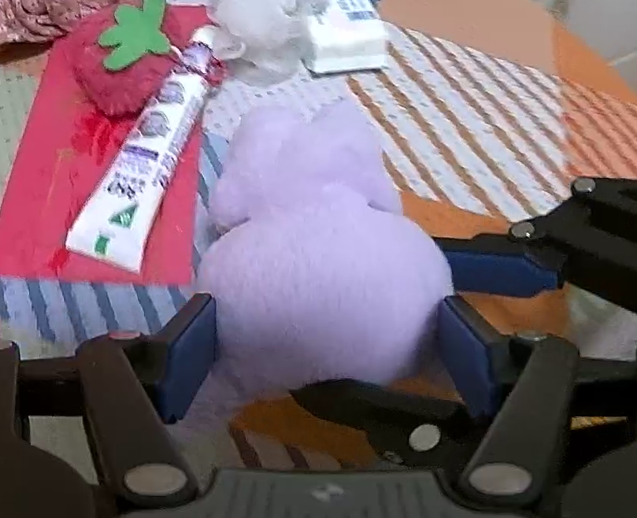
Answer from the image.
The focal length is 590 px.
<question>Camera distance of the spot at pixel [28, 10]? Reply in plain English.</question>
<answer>Estimated at 0.264 metres.</answer>
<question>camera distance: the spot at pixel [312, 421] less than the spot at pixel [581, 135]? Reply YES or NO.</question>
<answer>YES</answer>
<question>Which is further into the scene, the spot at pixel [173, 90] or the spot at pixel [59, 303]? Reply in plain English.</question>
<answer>The spot at pixel [173, 90], it's more distant.</answer>
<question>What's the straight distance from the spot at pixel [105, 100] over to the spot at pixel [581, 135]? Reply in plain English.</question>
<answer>Straight line: 0.242 metres.</answer>
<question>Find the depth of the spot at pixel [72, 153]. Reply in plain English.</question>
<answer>Roughly 0.251 metres from the viewpoint.</answer>
